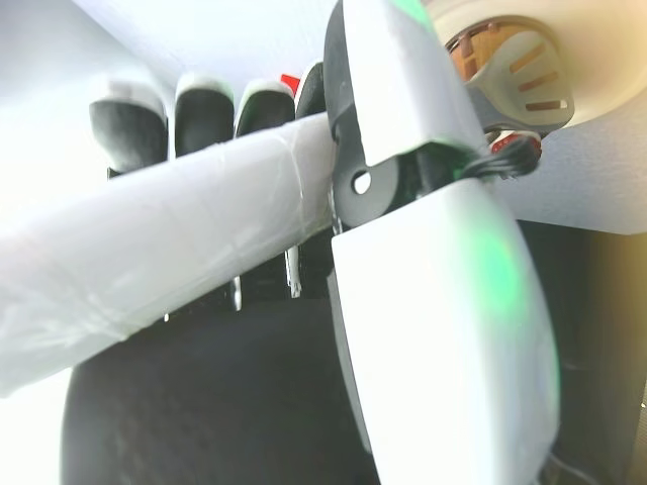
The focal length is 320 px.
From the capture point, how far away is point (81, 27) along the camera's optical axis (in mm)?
204

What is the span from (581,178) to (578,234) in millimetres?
225

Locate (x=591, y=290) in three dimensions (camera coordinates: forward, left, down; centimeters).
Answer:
(48.7, -41.8, 4.7)

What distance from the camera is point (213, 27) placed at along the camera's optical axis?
0.193m

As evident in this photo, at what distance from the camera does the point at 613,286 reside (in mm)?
485

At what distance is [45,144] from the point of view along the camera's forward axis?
212mm

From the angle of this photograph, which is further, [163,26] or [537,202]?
[537,202]

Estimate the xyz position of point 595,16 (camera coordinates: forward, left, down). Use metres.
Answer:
(0.134, -0.122, -0.110)

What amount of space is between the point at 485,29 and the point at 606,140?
0.171 metres

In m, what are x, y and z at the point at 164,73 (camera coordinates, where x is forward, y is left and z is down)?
(0.261, 0.135, -0.157)

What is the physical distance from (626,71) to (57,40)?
0.341m

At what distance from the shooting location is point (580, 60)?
0.164 m

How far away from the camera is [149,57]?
0.787ft

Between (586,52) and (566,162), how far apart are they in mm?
168

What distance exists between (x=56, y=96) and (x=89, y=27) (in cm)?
5.3

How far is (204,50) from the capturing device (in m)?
0.219

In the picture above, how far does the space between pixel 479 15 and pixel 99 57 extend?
251 millimetres

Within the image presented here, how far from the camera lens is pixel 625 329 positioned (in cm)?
47.6

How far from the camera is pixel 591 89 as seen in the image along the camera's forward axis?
17.9cm

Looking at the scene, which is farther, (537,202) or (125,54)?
(537,202)
